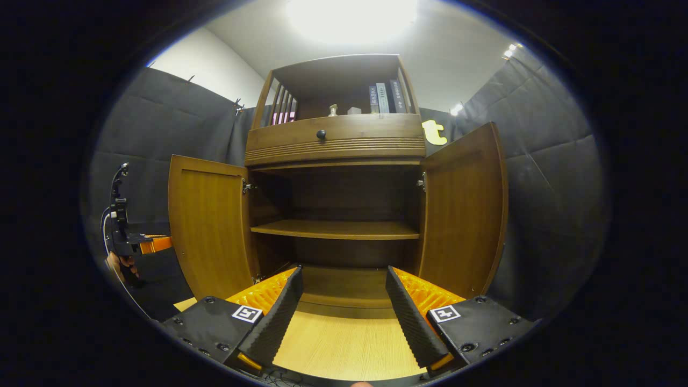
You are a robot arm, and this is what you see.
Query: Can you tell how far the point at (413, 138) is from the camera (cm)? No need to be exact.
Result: 42
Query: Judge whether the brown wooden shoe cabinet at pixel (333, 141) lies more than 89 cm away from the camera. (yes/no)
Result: no
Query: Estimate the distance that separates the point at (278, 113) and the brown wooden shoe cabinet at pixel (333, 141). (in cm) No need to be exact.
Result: 46
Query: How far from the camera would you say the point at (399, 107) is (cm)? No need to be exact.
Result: 56
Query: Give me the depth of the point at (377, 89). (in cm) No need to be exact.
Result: 59
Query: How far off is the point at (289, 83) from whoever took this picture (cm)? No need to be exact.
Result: 68
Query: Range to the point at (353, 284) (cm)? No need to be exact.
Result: 61
